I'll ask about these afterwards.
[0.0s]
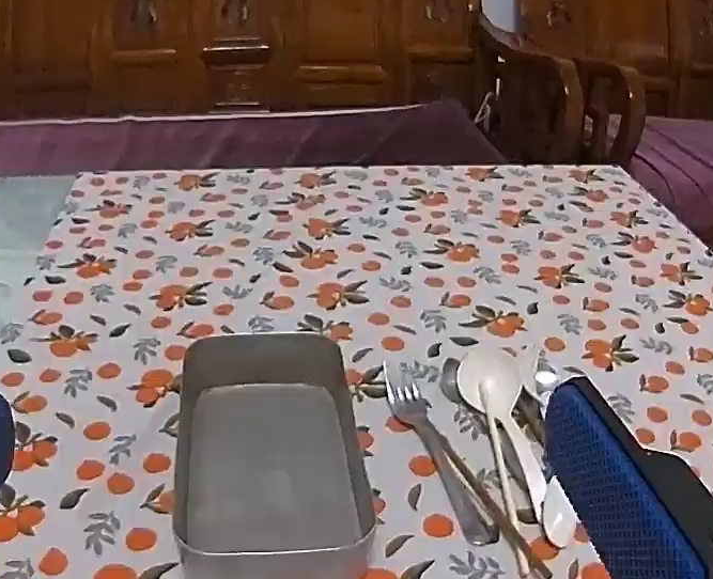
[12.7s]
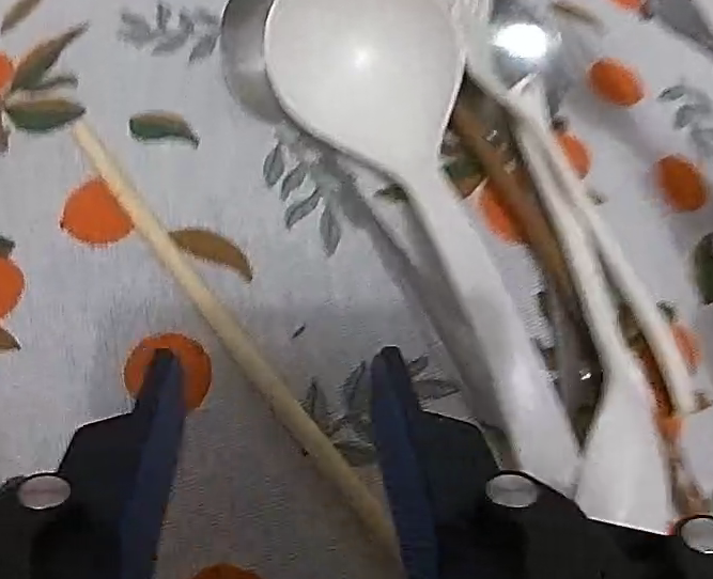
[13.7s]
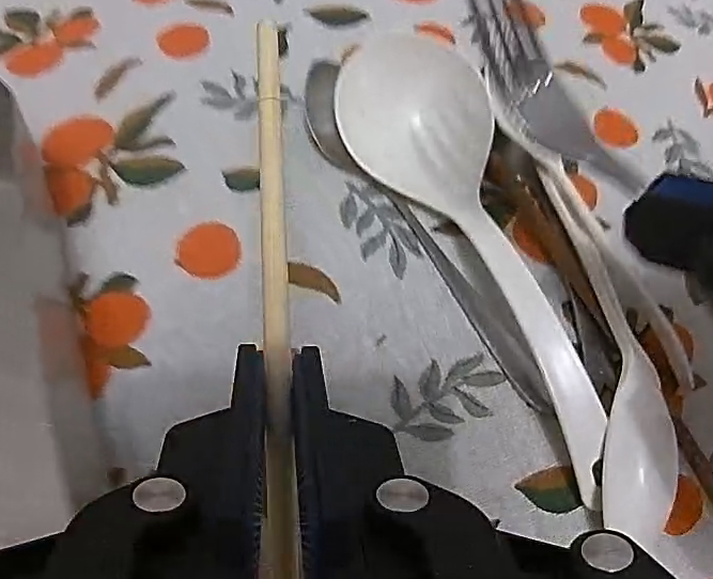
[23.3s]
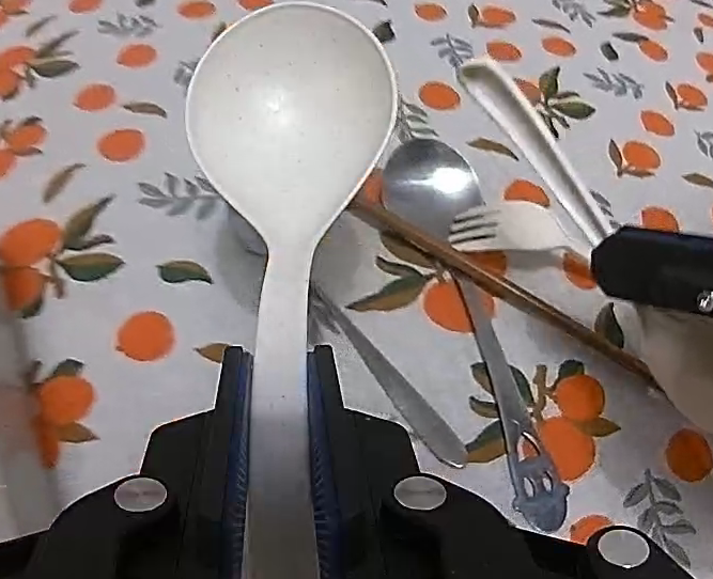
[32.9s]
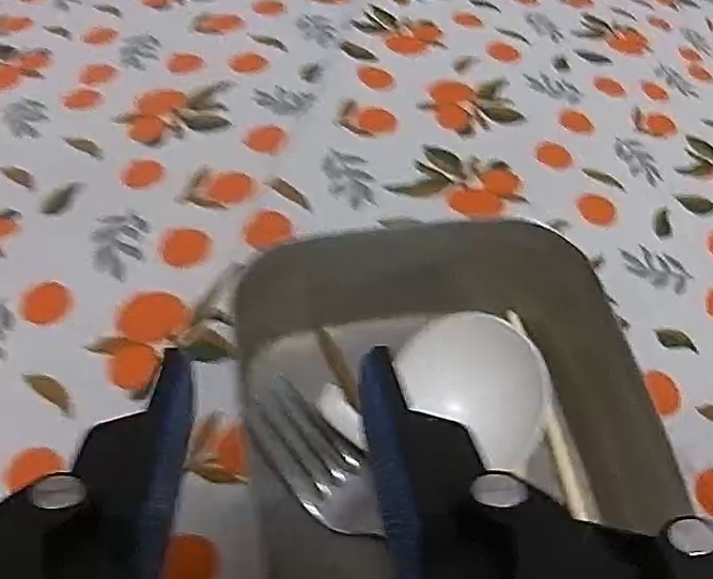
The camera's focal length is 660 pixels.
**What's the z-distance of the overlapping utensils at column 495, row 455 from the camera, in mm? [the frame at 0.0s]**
495 millimetres

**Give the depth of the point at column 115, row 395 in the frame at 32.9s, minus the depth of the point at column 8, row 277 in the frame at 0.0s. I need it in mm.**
-431 millimetres

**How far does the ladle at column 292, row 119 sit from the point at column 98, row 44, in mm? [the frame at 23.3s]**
228 millimetres

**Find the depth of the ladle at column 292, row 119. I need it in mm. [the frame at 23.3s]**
157 millimetres

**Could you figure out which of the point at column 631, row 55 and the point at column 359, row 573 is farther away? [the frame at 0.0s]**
The point at column 631, row 55

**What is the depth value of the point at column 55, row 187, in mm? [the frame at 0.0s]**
851 millimetres

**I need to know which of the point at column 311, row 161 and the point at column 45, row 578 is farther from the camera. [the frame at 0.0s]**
The point at column 311, row 161

